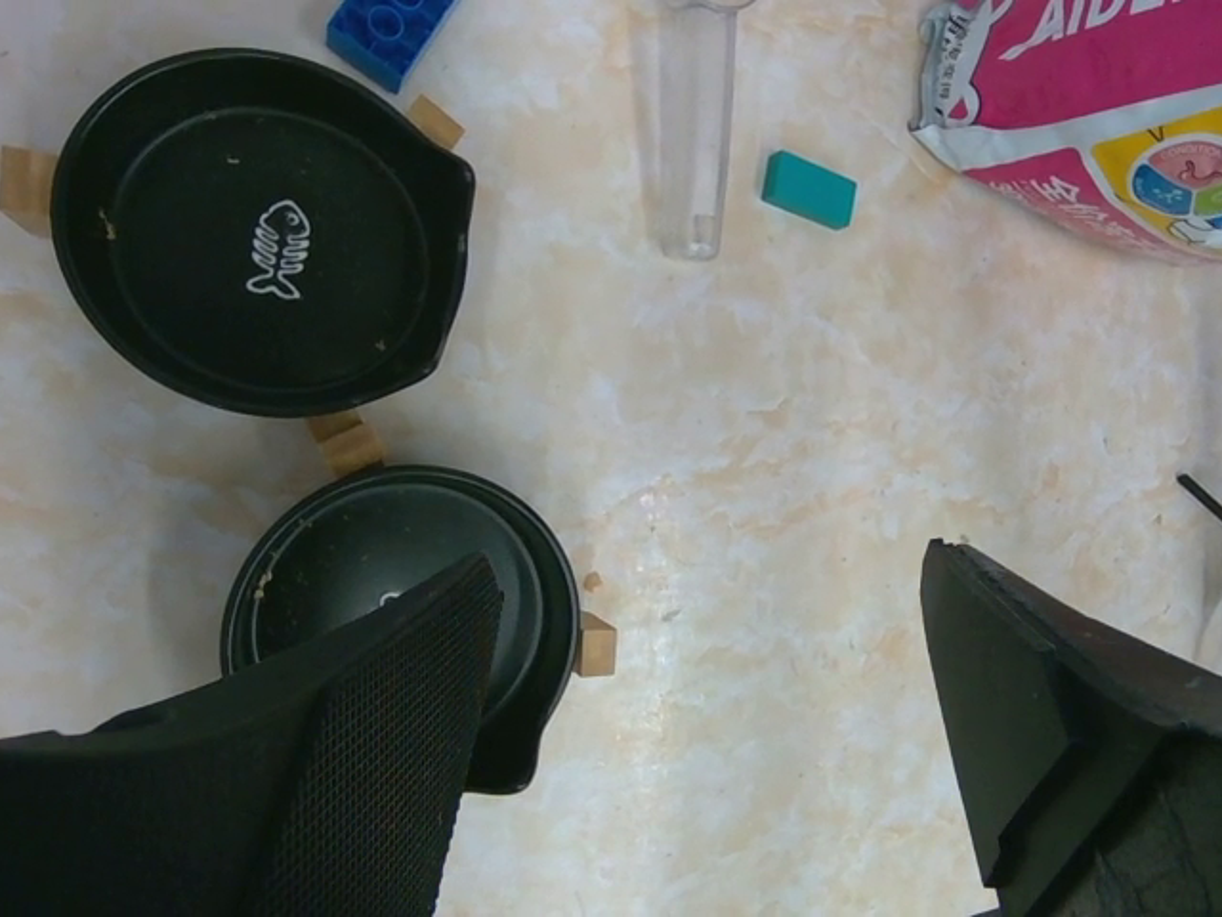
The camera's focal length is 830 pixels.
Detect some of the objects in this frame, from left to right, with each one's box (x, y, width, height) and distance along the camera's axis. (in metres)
black bowl: [52, 50, 422, 366], 0.306 m
black bowl: [221, 466, 359, 329], 0.326 m
wooden block: [307, 411, 79, 67], 0.306 m
wooden block: [409, 96, 55, 55], 0.314 m
wooden block: [575, 611, 44, 67], 0.351 m
clear plastic scoop: [661, 0, 95, 260], 0.410 m
blue toy brick: [762, 151, 95, 78], 0.430 m

